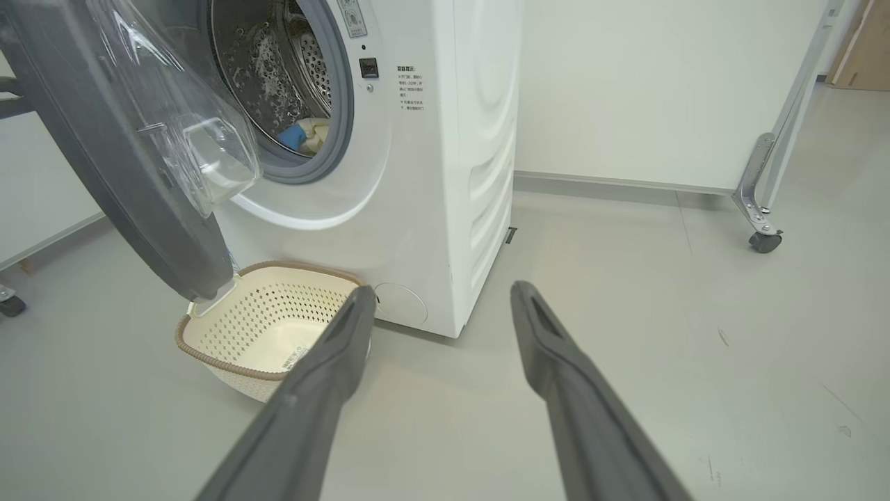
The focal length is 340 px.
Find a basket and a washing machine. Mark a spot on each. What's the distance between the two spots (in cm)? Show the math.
Basket: pixel (254, 332), depth ≈ 68.3 cm
Washing machine: pixel (344, 96), depth ≈ 43.5 cm
Gap across the image ≈ 44.6 cm
Depth gap = 68.3 - 43.5 = 24.8 cm
Distance = √(gap across the image² + depth gap²) = √(44.6² + 24.8²) = 51.0 cm
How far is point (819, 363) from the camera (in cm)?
55.9
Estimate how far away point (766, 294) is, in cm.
70.0
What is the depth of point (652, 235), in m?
0.901
